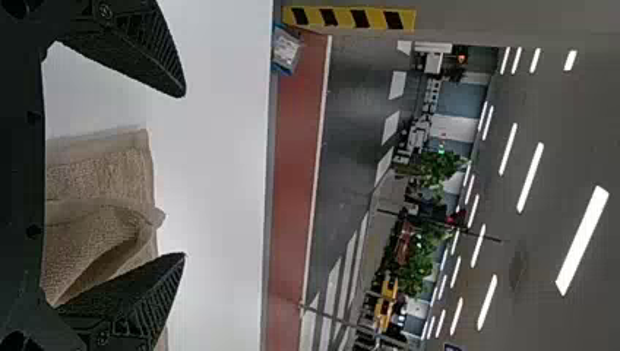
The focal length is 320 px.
- how far between the point at (271, 231) and the point at (108, 76)
Measure in feet.
- Just about 8.1 ft.
- From this vantage point, how far off is the point at (108, 76), in feet?
- Depth: 0.8 ft.
- Please tell me the depth of the point at (516, 193) as seen from the camera. Measure in feet.
- That's 20.2 ft.
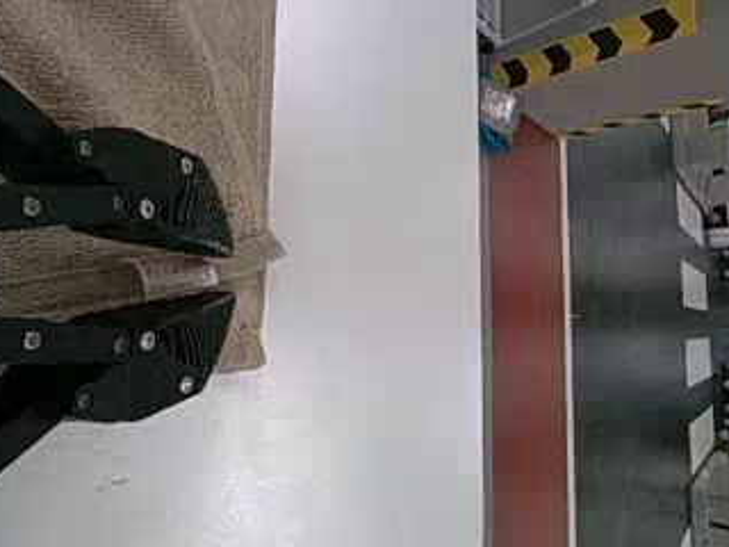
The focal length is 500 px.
- how far between the point at (568, 454) and the point at (313, 390)
Measure in feet.
- Just about 9.2 ft.
- From this vantage point, how far off is the point at (645, 83), in feet?
- Depth: 6.7 ft.
- Please tell me the depth of the point at (684, 162) as seen from the camera. Measure in feet.
- That's 17.8 ft.
